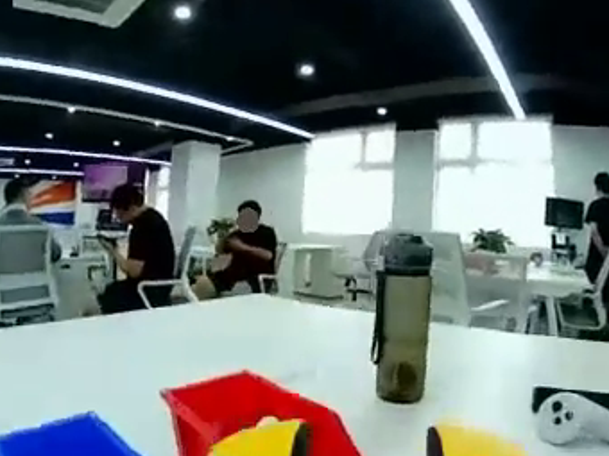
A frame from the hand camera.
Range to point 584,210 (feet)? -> 12.2 ft
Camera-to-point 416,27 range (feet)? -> 9.7 ft
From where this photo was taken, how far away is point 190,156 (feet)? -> 19.9 ft
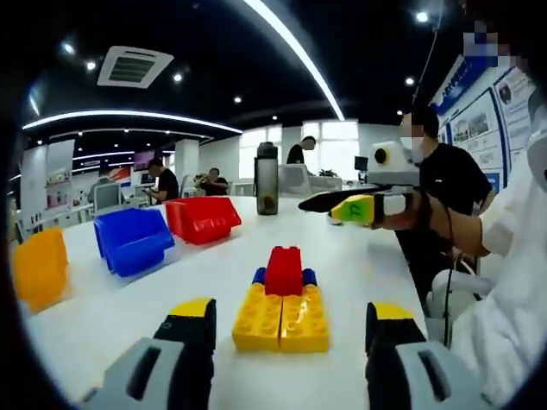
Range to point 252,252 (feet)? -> 1.0 ft
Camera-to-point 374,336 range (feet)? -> 0.2 ft
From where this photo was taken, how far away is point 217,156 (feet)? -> 20.4 ft
